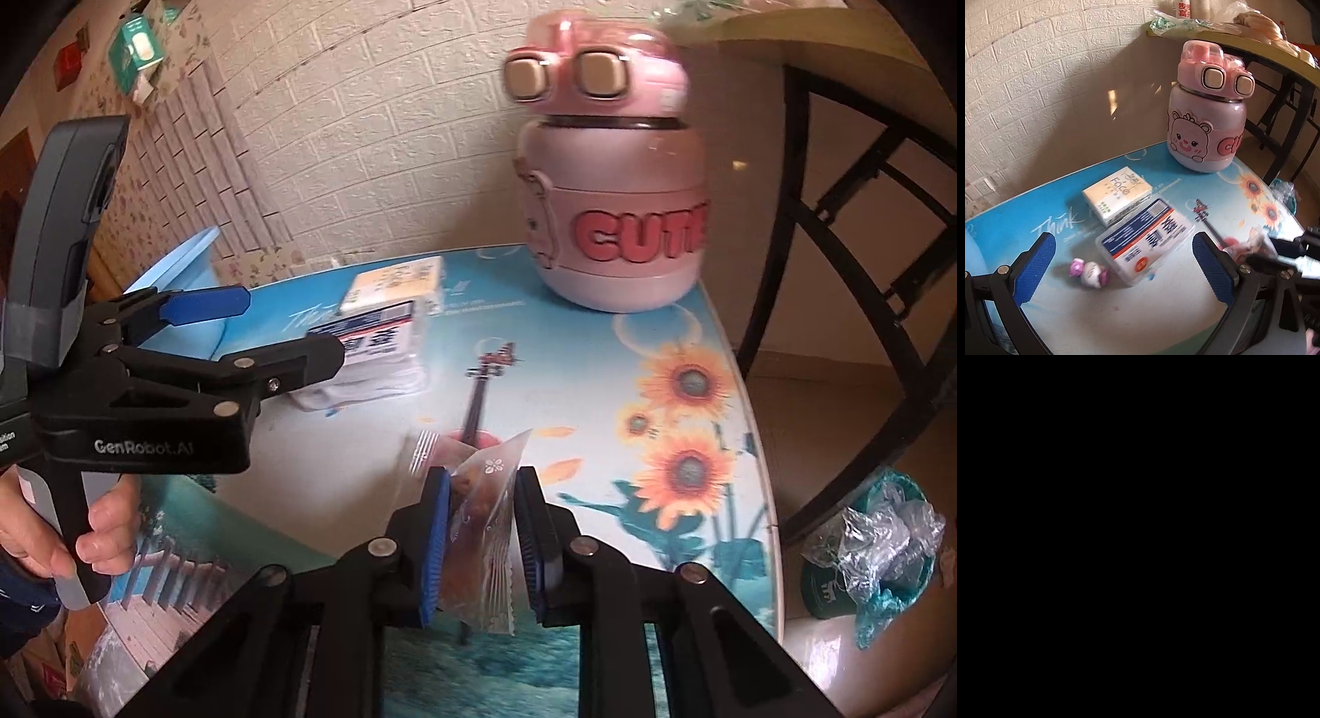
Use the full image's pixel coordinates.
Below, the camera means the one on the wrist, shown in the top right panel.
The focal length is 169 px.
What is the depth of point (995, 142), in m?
0.488
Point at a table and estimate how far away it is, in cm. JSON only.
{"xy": [1015, 229], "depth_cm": 17.8}
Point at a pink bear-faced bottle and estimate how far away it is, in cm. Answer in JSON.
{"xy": [1206, 120], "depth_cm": 14.9}
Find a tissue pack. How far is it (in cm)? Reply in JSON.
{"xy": [1117, 195], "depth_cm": 17.0}
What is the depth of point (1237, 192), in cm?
18.2
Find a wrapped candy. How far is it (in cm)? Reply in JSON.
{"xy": [1089, 272], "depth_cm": 12.4}
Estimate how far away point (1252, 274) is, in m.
0.057
